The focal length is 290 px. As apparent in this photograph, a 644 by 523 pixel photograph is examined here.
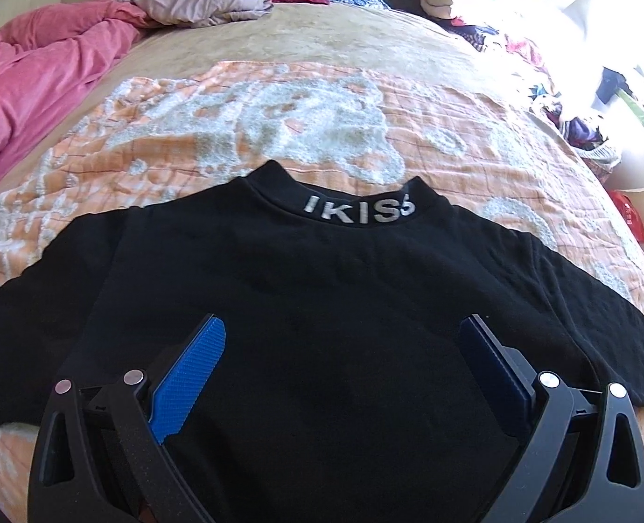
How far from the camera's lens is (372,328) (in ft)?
0.58

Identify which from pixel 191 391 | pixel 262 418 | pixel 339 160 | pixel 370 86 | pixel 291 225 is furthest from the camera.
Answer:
pixel 370 86

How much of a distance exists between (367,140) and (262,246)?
18.7 centimetres

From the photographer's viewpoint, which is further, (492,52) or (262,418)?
(492,52)

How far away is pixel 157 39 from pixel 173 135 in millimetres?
725

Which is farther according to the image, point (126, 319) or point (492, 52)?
point (492, 52)

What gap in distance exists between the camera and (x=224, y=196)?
20.8 cm

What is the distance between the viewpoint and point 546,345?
167mm

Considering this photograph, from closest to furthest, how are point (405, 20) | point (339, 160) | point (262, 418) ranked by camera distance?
point (262, 418)
point (339, 160)
point (405, 20)

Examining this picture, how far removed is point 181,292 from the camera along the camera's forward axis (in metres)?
0.17

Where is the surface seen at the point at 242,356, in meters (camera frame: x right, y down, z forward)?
(-0.047, 0.056, 0.159)

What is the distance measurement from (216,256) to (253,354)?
0.07 meters

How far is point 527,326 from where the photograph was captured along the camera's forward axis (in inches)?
6.98

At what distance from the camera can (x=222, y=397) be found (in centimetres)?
14.4

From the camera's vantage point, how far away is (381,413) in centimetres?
14.9

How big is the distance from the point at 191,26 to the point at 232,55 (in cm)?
45.1

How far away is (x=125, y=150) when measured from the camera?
234mm

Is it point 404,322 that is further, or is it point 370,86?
point 370,86

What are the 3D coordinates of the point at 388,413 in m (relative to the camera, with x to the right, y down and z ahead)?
(0.038, 0.090, 0.149)

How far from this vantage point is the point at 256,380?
153 mm

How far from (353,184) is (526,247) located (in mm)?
178

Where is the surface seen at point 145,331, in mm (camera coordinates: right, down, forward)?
(-112, 46, 154)

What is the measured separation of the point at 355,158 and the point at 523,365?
252 millimetres
